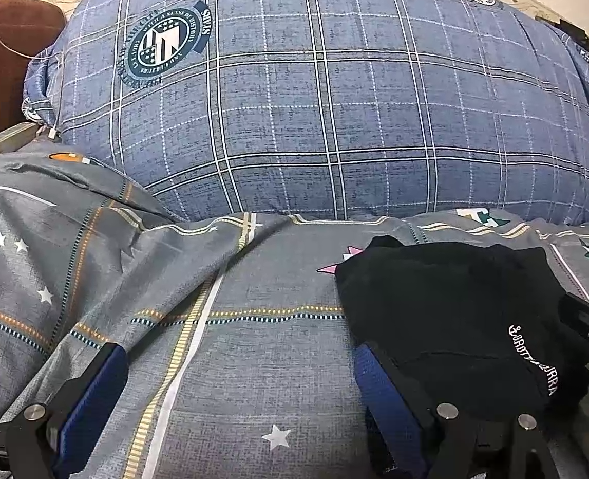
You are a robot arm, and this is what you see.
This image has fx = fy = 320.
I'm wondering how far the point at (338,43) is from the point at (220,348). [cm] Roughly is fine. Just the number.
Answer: 43
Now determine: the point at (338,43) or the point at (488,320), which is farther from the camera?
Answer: point at (338,43)
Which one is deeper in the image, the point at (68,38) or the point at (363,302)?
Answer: point at (68,38)
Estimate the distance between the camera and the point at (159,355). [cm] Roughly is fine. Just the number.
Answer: 21
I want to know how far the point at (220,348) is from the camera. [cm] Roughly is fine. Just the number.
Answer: 22
